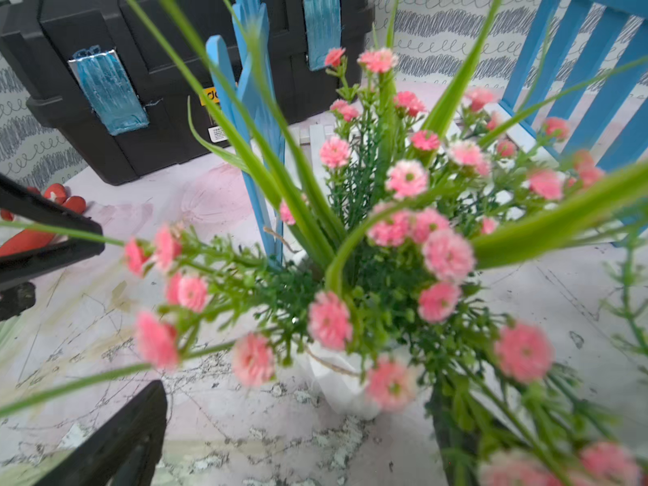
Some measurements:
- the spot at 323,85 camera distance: 14.9 inches
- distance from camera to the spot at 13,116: 12.7 inches
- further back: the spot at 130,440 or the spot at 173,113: the spot at 173,113
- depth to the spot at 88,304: 9.1 inches
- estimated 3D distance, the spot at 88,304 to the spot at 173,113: 8.5 inches
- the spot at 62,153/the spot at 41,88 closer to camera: the spot at 41,88
